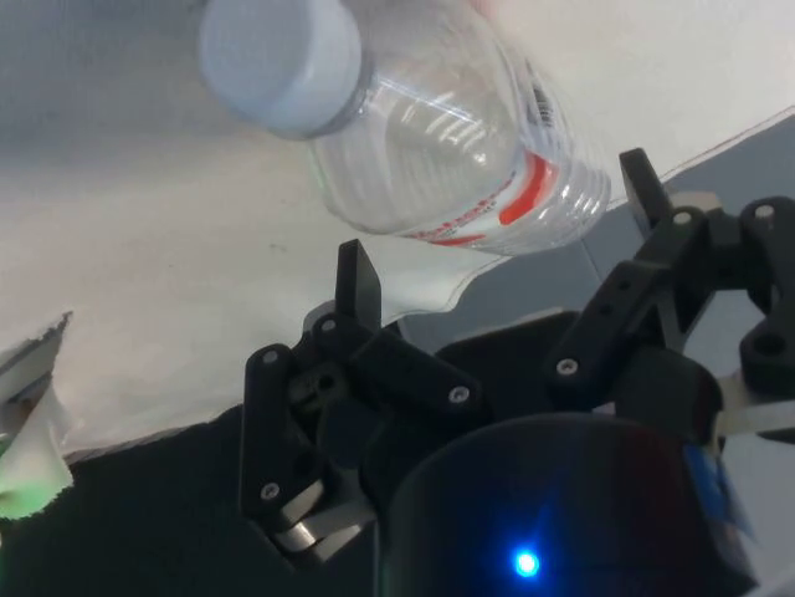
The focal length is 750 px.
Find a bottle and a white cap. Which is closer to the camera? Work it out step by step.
Bottle: pixel (442, 142), depth ≈ 18.8 cm
White cap: pixel (280, 59), depth ≈ 15.1 cm
Compare the depths: 15.1 < 18.8
Closer to the camera: white cap
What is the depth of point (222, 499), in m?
0.950
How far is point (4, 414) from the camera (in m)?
0.493
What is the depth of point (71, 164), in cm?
23.6
